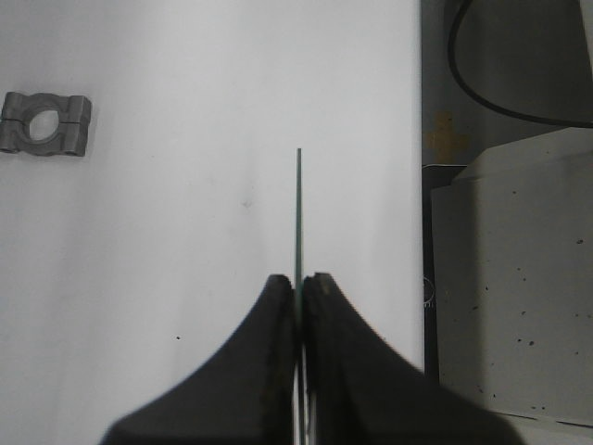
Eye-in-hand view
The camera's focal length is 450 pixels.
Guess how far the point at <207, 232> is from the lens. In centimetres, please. 28.4cm
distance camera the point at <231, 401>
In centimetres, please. 6.3cm
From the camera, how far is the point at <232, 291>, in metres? 0.276m
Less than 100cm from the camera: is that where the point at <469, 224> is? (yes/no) yes
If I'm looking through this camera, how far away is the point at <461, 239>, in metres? 0.772m
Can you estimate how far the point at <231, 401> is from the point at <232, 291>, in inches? 8.5in
